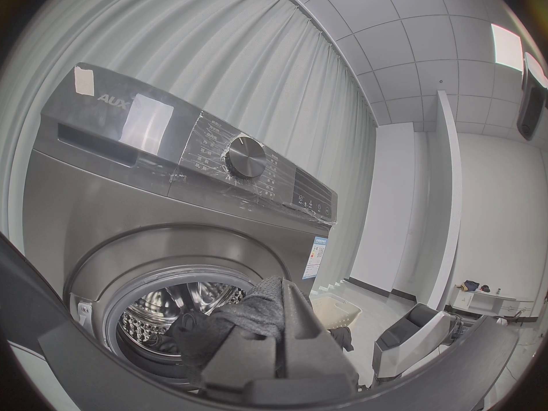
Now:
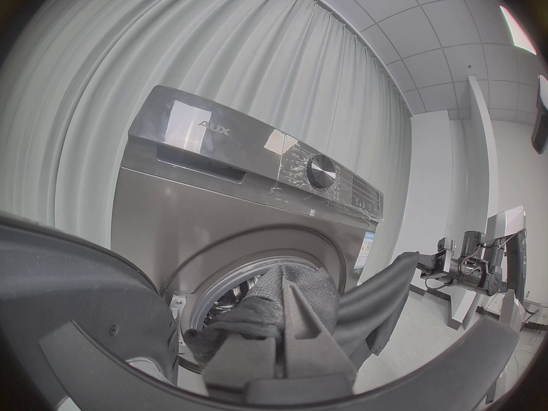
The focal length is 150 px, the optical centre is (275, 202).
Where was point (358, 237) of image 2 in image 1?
[304, 242]
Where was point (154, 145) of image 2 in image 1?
[56, 123]
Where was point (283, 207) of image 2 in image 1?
[190, 200]
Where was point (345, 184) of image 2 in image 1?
[284, 178]
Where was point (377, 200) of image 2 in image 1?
[328, 200]
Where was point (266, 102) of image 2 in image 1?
[224, 97]
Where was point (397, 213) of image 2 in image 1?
[359, 218]
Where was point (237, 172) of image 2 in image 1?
[126, 152]
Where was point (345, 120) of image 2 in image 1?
[307, 123]
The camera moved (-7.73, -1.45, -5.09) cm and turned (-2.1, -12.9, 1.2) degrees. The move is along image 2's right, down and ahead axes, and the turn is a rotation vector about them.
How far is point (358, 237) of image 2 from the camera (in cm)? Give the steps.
In image 1: (304, 242)
Lens distortion: too large to triangulate
Estimated depth: about 35.3 cm
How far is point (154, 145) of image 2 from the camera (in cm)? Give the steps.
In image 1: (56, 123)
Lens distortion: too large to triangulate
Estimated depth: about 14.7 cm
